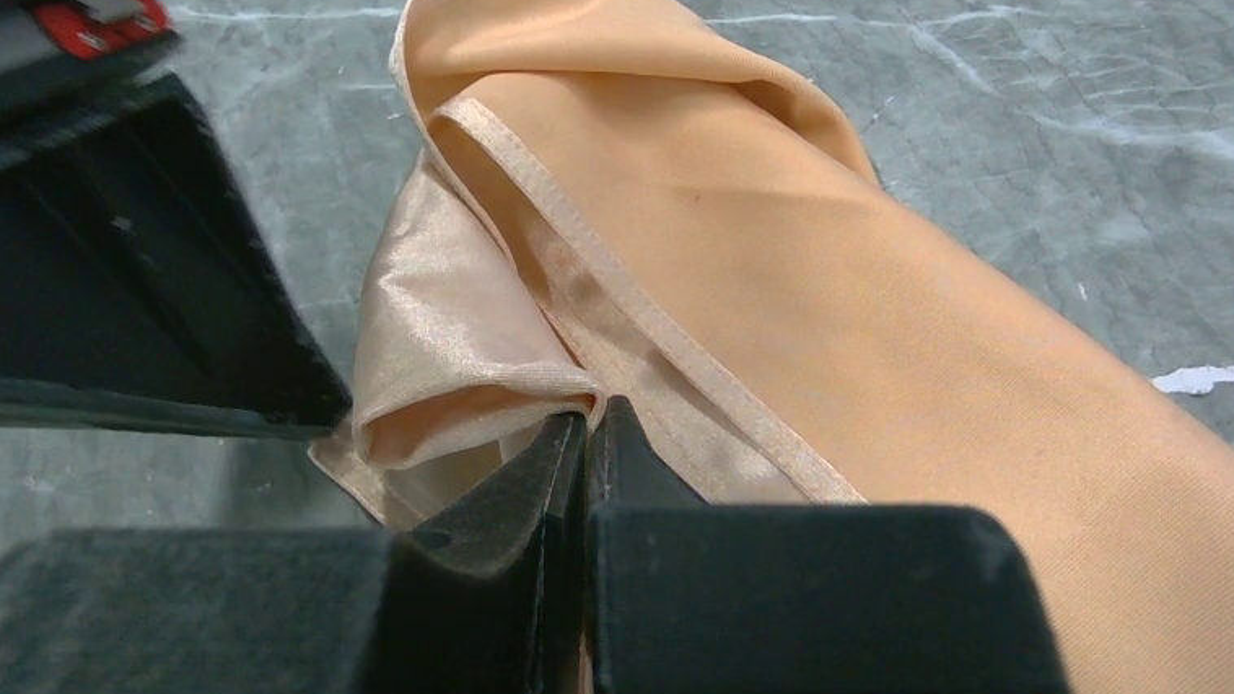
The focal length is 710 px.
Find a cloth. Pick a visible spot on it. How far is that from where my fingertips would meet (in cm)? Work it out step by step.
Where the fingertips would meet: at (597, 413), depth ≈ 14.9 cm
Cloth: at (653, 246), depth ≈ 17.0 cm
Forward = object depth − fingertip depth = 17.0 − 14.9 = 2.1 cm
Right of the fingertips ≈ 1.3 cm
Down from the fingertips ≈ -3.7 cm
Distance = √(forward² + right² + down²) = √(2.1² + 1.3² + (-3.7)²) = 4.4 cm
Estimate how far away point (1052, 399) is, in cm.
14.4
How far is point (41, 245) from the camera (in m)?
0.115
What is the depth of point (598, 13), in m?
0.183
